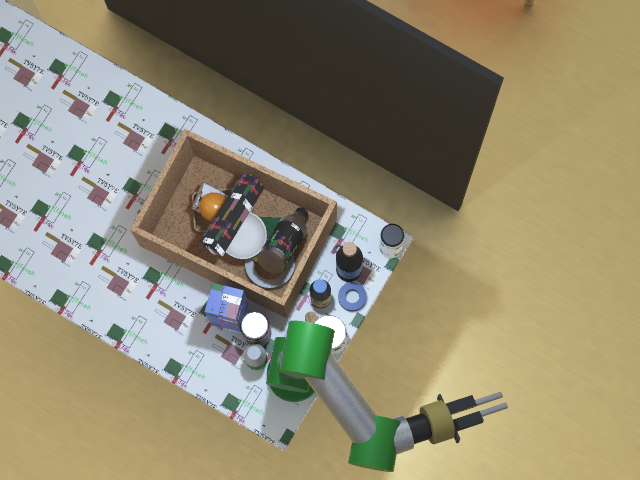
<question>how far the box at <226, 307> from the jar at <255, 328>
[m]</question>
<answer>0.10m</answer>
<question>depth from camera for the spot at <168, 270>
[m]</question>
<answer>3.50m</answer>
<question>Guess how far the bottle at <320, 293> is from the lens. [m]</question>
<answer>3.34m</answer>
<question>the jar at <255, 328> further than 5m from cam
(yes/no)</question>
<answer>no</answer>
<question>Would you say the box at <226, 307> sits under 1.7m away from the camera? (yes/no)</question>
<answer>no</answer>
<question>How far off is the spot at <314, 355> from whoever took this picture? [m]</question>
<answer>2.96m</answer>
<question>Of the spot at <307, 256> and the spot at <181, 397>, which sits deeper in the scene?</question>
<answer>the spot at <181, 397></answer>
